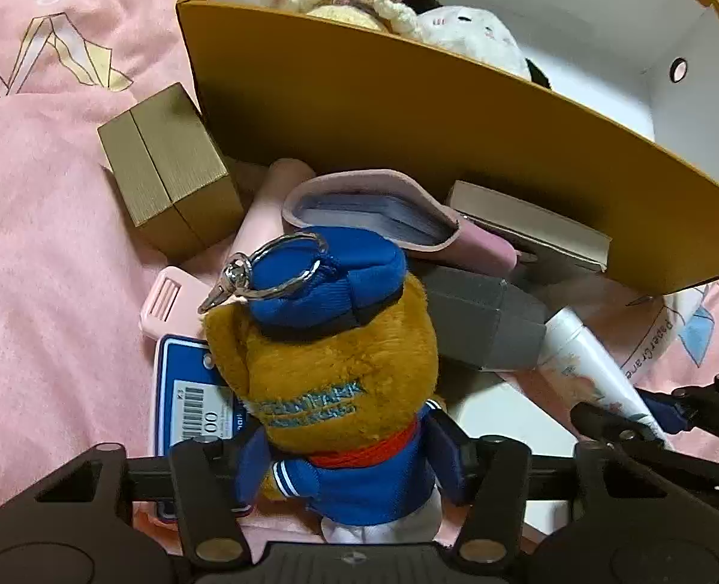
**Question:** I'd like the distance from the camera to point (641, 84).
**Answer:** 299 millimetres or so.

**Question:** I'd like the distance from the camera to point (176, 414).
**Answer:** 129 millimetres or so.

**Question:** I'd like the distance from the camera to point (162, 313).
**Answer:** 142 millimetres or so.

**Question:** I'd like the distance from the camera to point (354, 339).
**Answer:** 118 millimetres or so.

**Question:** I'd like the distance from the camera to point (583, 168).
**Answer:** 163 millimetres or so.

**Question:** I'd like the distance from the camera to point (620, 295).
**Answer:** 256 millimetres or so.

